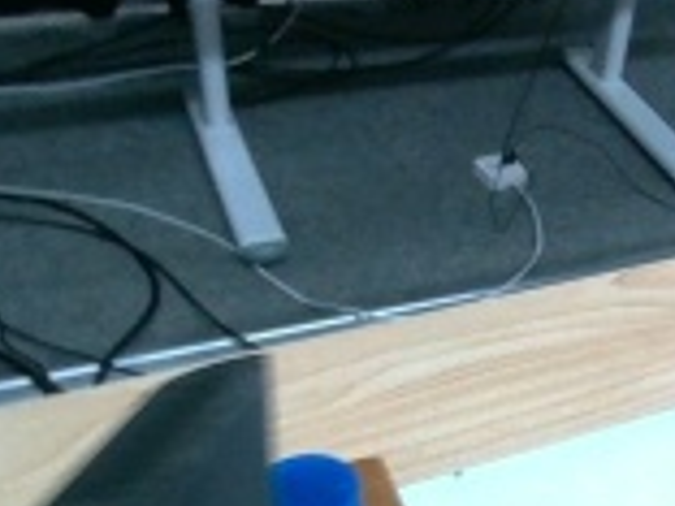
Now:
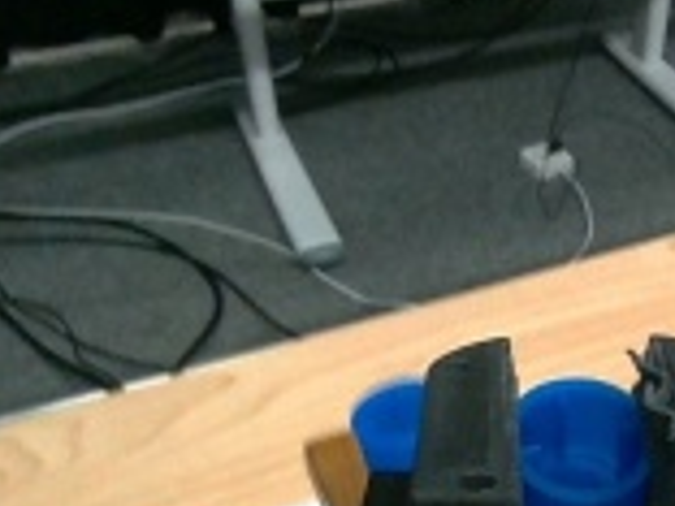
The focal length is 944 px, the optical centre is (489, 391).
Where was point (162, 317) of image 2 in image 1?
[95, 305]
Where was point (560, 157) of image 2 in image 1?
[513, 170]
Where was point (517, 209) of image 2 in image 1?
[467, 218]
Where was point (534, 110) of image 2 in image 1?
[491, 119]
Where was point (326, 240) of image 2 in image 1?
[270, 236]
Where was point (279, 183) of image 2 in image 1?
[226, 175]
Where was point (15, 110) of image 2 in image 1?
out of view
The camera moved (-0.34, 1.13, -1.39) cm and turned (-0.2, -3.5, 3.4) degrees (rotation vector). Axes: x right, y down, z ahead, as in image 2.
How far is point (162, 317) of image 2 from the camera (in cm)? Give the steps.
Same point in image 1: (95, 305)
Lens distortion: small
With the camera's turn undone = (95, 305) rotated by (0.2, 3.5, -3.4) degrees = (157, 325)
Shift in y = 325 - 317 = 8 px, too small to triangulate
Depth ~ 132.0 cm
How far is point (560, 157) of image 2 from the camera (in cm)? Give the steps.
Same point in image 1: (513, 170)
Lens distortion: small
With the camera's turn undone = (513, 170) rotated by (0.2, 3.5, -3.4) degrees = (558, 163)
Shift in y = 163 - 157 = 6 px, too small to triangulate
Depth ~ 157.9 cm
